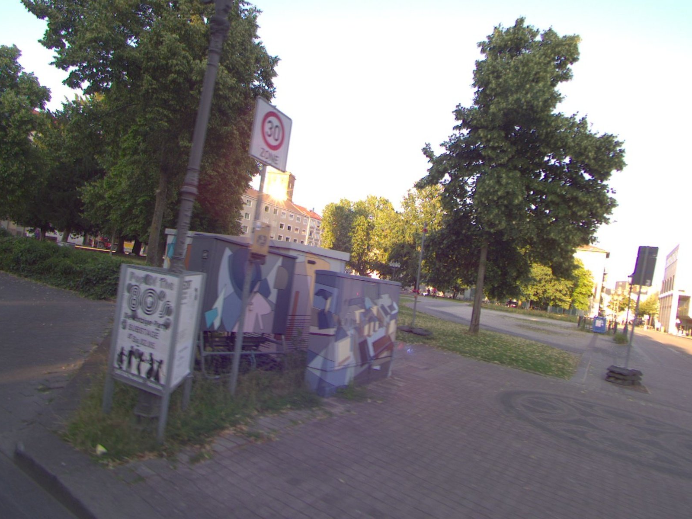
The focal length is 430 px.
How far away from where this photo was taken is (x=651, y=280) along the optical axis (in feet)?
31.4

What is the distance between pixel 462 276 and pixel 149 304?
1236 centimetres

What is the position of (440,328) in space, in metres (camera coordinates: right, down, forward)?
(2.98, 2.10, 13.47)

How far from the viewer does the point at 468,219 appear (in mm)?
14025

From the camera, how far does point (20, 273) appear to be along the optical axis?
519 inches

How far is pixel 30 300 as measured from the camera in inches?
363

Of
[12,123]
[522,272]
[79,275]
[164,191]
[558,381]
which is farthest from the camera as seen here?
[12,123]

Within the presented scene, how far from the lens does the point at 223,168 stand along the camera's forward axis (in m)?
16.5

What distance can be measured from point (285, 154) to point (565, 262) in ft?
32.9

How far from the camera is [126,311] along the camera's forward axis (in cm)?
924

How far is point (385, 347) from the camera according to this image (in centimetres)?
609

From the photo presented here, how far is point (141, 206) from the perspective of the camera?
77.0 feet

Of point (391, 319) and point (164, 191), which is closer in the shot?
point (391, 319)

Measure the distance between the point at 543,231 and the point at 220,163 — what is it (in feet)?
37.7

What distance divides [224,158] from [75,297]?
26.4 feet

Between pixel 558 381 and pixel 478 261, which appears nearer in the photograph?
pixel 558 381

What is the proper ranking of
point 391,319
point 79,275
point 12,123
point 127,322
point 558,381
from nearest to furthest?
point 391,319 → point 127,322 → point 558,381 → point 79,275 → point 12,123

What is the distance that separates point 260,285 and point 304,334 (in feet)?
4.96

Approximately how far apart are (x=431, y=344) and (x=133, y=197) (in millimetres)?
20422

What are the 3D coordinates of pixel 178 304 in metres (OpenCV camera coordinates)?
(-1.23, 0.32, 3.09)

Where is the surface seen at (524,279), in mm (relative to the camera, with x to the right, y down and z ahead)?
(5364, 588, 12944)

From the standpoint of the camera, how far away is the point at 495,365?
8878mm

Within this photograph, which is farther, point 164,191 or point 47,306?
point 164,191
